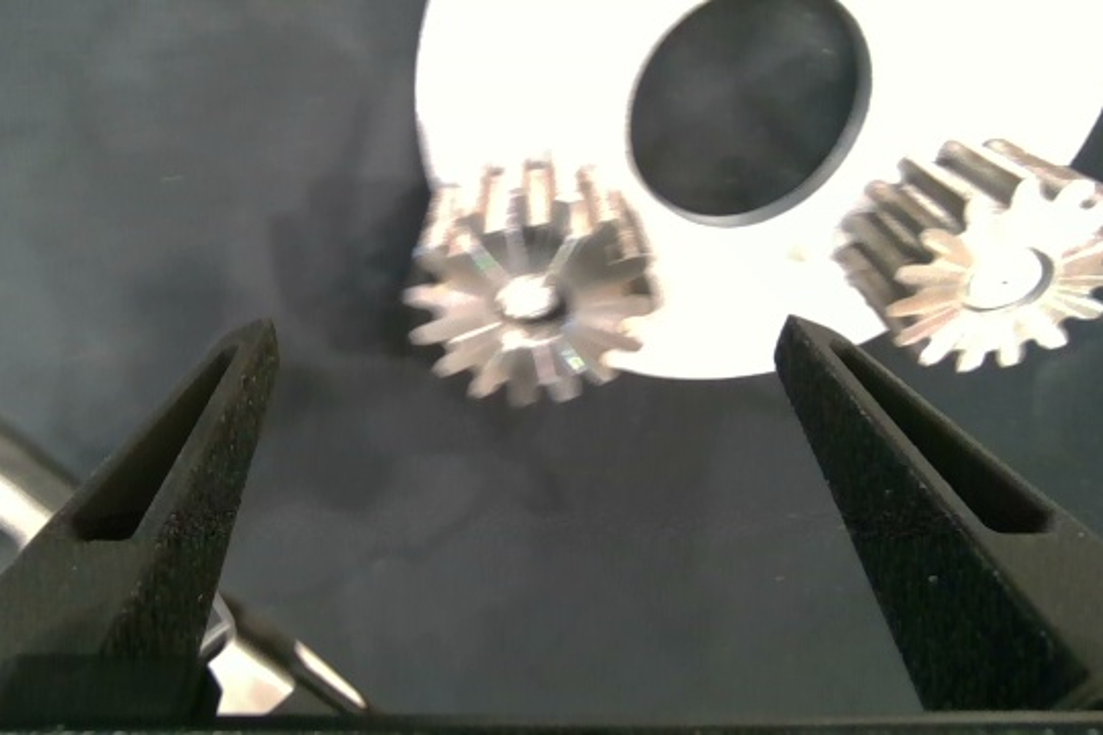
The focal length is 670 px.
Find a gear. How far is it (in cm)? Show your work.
Pixel: (532, 252)
Endpoints: (404, 296), (646, 271)
Size in the image = sqrt((646 - 404)^2 + (296 - 271)^2) = 243 px
Real size ≈ 4.6 cm
Distance = focal length * real size / size in the image = 670 * 4.6 / 243 = 12.7 cm
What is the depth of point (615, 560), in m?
0.24
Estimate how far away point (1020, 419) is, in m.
0.19
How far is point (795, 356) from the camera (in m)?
0.12
